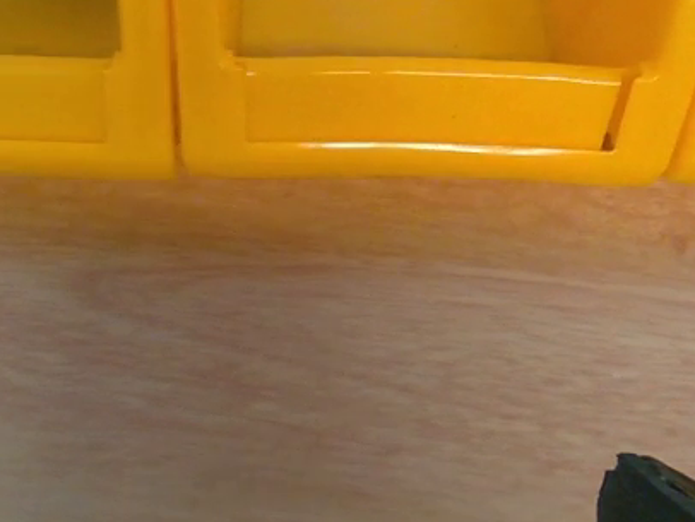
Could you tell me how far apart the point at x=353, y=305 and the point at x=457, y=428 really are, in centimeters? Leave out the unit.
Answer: 4.2
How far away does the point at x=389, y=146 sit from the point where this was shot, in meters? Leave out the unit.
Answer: 0.164
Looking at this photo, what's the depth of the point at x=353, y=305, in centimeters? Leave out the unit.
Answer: 18.6
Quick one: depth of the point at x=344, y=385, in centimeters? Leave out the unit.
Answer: 17.7
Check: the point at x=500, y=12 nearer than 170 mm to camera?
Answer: No.
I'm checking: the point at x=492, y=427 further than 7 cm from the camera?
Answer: Yes.
